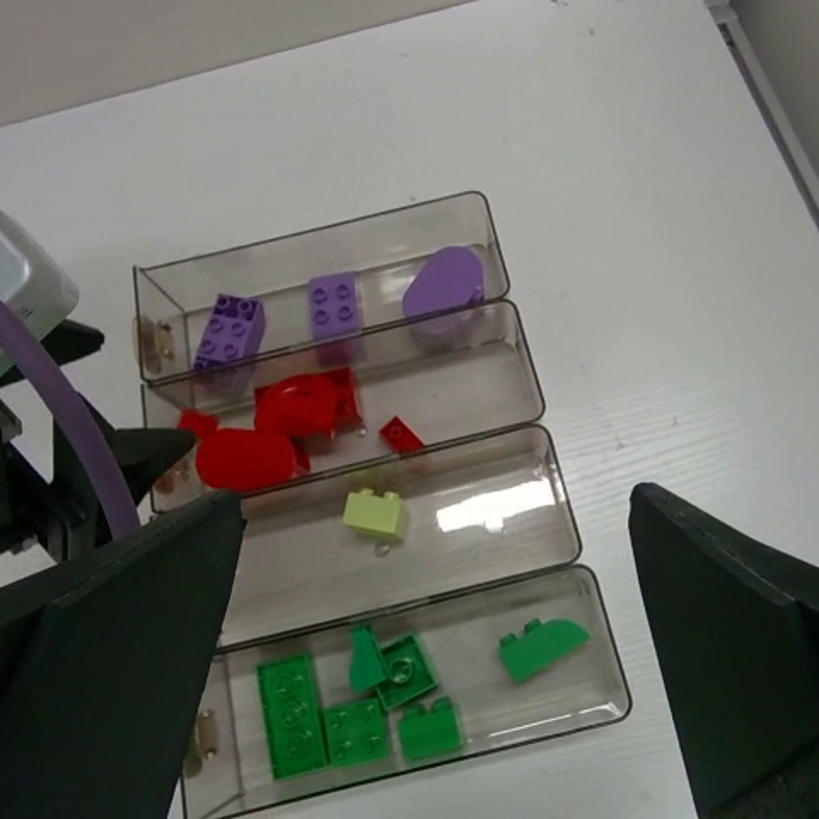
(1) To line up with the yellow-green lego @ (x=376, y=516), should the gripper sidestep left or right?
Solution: Left.
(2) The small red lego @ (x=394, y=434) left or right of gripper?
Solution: Left.
